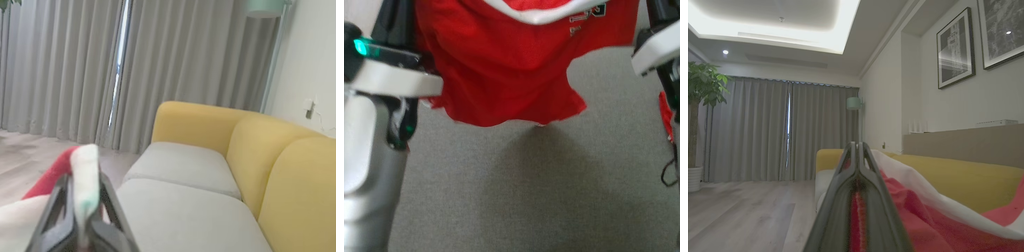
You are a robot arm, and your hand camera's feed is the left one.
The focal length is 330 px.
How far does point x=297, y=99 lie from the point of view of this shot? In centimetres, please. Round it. About 250 cm.
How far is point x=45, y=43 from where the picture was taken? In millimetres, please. 3620 mm.
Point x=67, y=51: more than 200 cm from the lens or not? Yes
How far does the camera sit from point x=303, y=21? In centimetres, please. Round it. Estimated at 273 cm.
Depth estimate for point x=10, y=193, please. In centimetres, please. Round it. Around 185 cm.
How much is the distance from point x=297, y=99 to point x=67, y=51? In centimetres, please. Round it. About 234 cm, straight-line.
